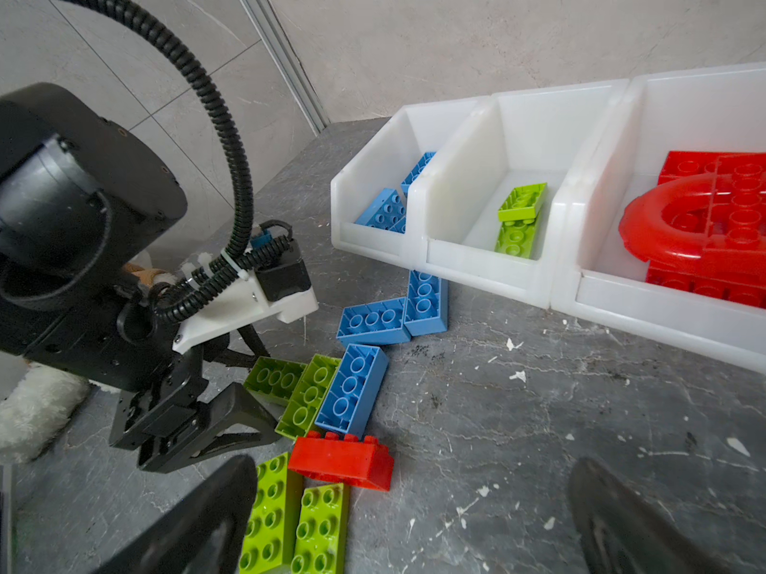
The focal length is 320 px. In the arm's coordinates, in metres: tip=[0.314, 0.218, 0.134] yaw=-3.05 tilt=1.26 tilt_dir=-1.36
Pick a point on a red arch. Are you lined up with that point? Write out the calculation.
Red arch: at (670, 213)
Going straight down, the gripper lands at: (487, 539)
Offset right in the image ≈ 0.163 m
Offset up in the image ≈ 0.158 m
Image right, in the arm's axes = (cos(yaw), sin(yaw)) = (cos(-3.05), sin(-3.05)) = (-0.996, -0.091)
Image up, in the arm's axes = (-sin(yaw), cos(yaw)) = (0.091, -0.996)
Move = offset right × image right + offset up × image up = 0.163 × (-0.996, -0.091) + 0.158 × (0.091, -0.996) = (-0.148, -0.172) m
New position = tip + move = (0.314, 0.218) + (-0.148, -0.172) = (0.166, 0.046) m
Distance to move = √((-0.148)² + (-0.172)²) = 0.227 m
Lined up (within 0.02 m)? 0.227 ≥ 0.02, so no
